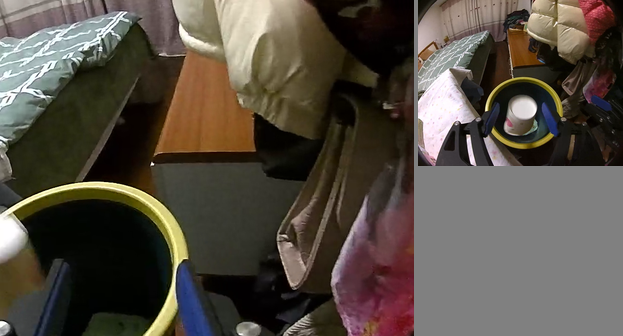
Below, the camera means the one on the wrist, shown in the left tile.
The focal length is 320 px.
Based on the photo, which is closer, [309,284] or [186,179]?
[309,284]

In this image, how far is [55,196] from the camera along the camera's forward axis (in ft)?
1.077

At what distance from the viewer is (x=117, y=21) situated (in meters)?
1.771

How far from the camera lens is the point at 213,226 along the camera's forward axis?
0.692 m

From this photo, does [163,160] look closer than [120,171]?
Yes

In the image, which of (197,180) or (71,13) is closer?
(197,180)

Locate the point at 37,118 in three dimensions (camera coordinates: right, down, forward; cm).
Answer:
(-52.1, -16.4, 89.5)

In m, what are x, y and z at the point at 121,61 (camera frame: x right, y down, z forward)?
(-0.439, -0.590, 1.642)

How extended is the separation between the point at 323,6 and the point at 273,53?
67 millimetres

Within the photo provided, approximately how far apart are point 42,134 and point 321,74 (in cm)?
94.1

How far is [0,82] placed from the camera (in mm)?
1134

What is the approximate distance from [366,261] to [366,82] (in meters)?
0.118

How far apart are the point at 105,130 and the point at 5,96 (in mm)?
533

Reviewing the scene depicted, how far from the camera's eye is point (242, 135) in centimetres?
63.3

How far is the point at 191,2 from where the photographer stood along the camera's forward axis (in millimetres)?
298

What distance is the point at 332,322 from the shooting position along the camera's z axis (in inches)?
11.71

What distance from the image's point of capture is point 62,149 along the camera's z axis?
104.4 cm

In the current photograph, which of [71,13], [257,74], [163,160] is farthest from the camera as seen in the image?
[71,13]

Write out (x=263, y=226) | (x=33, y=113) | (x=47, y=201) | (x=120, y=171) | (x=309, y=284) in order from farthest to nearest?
(x=120, y=171)
(x=33, y=113)
(x=263, y=226)
(x=47, y=201)
(x=309, y=284)

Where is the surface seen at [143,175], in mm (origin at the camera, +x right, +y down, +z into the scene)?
(-318, 37, 1584)

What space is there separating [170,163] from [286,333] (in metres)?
0.369

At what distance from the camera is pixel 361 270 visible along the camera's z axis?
0.611 ft

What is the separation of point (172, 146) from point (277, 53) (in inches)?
17.07
